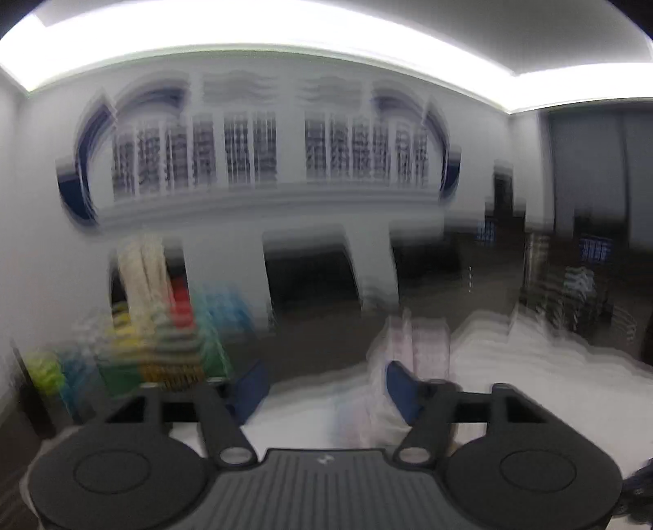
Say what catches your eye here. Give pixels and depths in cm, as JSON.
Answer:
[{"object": "white table", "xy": [530, 387], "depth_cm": 42.2}]

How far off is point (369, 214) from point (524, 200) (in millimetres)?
2060

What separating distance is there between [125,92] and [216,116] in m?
0.653

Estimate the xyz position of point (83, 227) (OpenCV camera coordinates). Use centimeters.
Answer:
(-146.6, -41.4, 135.1)

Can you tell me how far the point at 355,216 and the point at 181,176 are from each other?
117.4 centimetres

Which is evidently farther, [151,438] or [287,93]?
[287,93]

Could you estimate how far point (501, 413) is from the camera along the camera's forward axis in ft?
0.235

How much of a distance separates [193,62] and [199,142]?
1.895ft

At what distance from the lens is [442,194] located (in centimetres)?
229.4

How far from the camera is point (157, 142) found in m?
1.418

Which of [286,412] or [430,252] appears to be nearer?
[286,412]

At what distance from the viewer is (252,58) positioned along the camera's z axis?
1.456 metres

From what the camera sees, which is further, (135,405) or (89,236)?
(89,236)

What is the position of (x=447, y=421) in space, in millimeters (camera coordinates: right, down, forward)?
(32, 34, 73)

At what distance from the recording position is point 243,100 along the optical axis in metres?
1.542

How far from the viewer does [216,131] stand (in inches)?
60.74

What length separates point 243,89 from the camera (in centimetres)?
151.7

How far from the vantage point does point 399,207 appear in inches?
85.42
